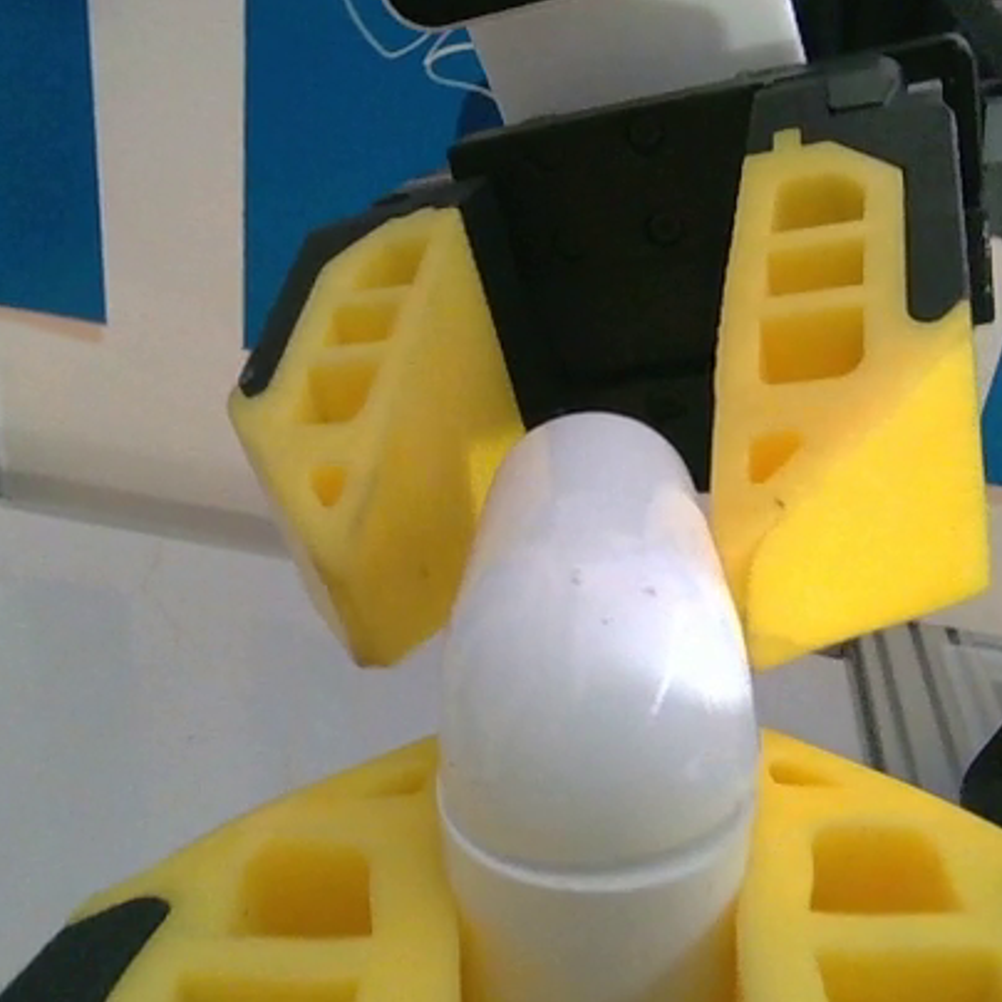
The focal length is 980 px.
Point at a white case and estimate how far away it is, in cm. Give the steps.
Location: (591, 678)
Endpoints: (445, 716), (755, 716)
Size in pixels = 755 - 445 = 310 px
Physical size ≈ 2.0 cm
Depth = focal length × physical size / size in pixels = 980 × 2.0 / 310 = 6.3 cm
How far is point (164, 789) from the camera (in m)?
0.508
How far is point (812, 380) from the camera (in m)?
0.104
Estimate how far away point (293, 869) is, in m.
0.070
